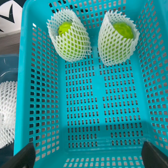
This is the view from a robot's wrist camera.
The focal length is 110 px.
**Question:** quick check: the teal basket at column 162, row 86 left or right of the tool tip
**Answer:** right

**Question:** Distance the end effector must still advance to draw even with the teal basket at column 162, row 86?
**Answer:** about 102mm

